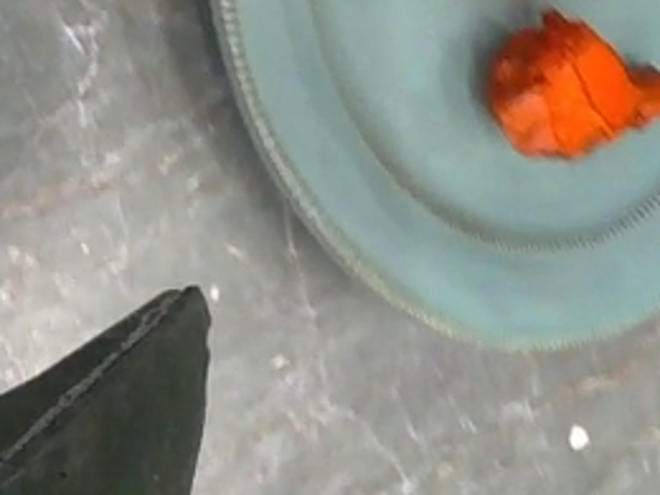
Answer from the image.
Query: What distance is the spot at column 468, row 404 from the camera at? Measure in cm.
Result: Depth: 31.8 centimeters.
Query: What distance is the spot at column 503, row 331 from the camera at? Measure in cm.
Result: Depth: 30.2 centimeters.
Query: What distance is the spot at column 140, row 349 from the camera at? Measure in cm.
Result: Depth: 12.1 centimeters.
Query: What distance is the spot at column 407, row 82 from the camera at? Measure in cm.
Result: Depth: 29.4 centimeters.
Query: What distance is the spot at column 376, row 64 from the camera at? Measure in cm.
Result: Depth: 28.8 centimeters.
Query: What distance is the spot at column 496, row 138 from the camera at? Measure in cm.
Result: Depth: 31.0 centimeters.
